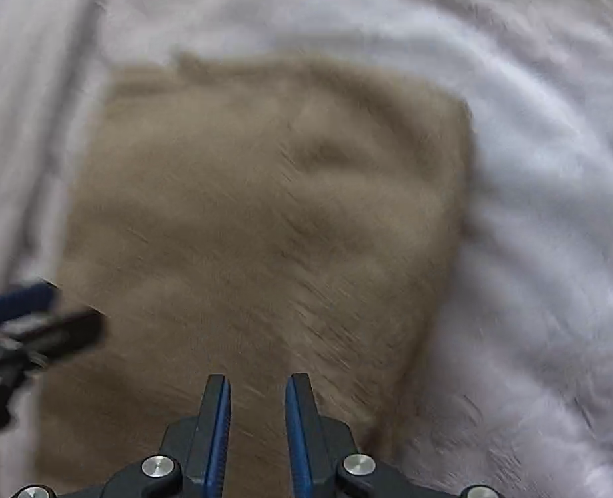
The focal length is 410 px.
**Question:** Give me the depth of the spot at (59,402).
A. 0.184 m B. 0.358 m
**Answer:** A

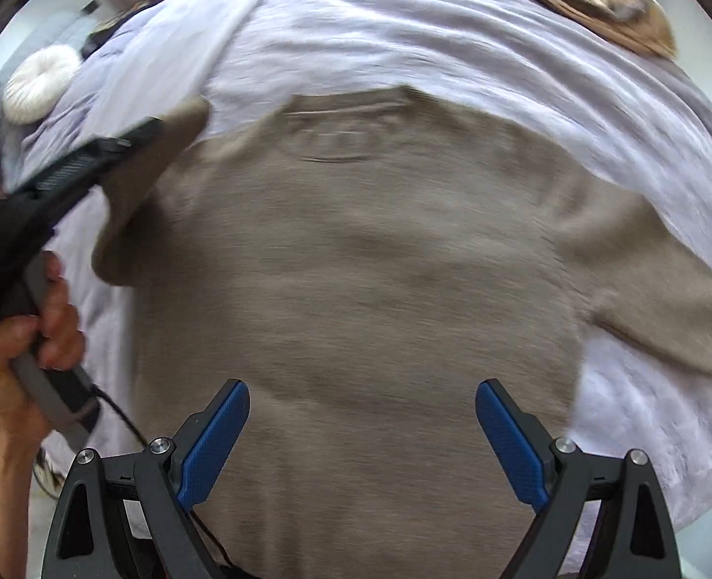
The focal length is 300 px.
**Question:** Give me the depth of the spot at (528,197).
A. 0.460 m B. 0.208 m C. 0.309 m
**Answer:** B

